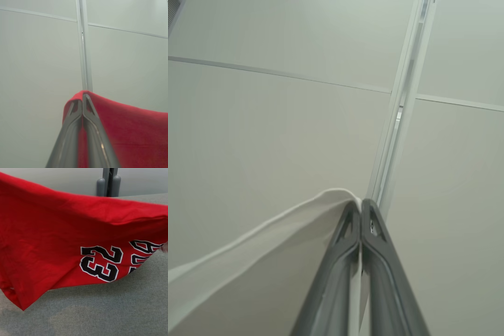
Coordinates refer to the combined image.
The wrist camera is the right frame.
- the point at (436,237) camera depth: 20.7 inches
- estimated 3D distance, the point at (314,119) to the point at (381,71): 9.0 inches
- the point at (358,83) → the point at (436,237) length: 17.7 inches
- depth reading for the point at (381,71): 24.7 inches
